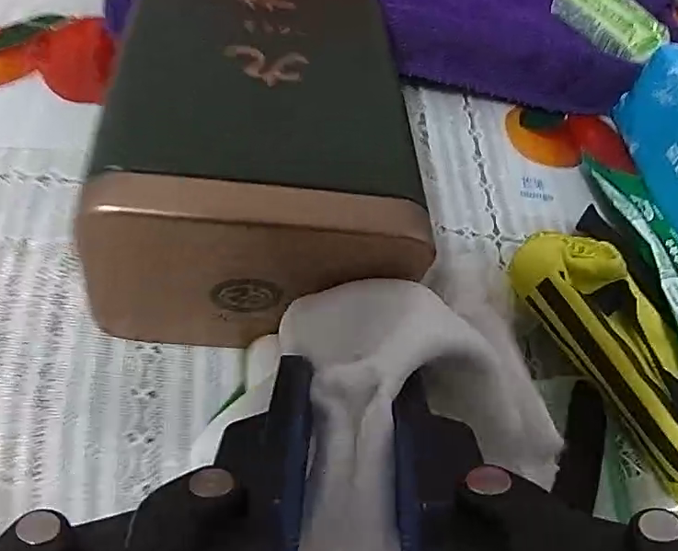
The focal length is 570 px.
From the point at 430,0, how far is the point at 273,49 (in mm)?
180

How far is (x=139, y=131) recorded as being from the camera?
0.113 m

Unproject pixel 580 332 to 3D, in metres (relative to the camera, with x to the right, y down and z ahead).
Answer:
(0.070, 0.018, 0.155)

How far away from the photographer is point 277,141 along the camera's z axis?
0.121 m

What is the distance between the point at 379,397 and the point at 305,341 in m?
0.022

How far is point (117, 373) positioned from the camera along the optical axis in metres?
0.146

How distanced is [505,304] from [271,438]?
126 millimetres

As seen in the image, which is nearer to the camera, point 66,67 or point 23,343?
point 23,343

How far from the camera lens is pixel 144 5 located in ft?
0.448

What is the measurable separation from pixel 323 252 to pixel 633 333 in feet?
0.392

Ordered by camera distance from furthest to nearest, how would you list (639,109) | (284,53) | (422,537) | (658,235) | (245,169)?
(639,109), (658,235), (284,53), (245,169), (422,537)

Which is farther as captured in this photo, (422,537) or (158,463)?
(158,463)

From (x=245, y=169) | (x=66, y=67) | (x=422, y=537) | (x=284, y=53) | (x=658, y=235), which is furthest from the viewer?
(x=658, y=235)

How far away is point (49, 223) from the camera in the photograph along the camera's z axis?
162mm

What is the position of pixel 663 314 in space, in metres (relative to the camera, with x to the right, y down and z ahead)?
(0.121, 0.016, 0.186)

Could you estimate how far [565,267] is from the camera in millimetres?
170

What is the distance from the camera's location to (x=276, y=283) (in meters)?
0.131

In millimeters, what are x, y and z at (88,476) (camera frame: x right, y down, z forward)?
(-64, 53, 130)

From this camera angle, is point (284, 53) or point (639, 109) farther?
point (639, 109)

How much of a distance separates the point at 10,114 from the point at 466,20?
188 mm

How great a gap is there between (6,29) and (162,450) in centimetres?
18.8

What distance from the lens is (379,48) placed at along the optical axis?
5.89 inches

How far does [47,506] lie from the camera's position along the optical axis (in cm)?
12.2
